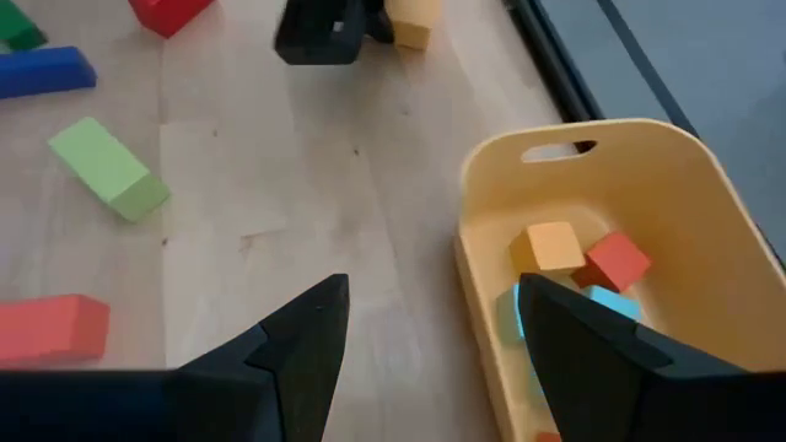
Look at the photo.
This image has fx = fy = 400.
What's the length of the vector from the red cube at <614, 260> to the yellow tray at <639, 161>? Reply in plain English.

About 6.2cm.

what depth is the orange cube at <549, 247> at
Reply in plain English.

That's 23.5cm.

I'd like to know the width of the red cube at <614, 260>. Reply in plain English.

Maybe 3.1cm.

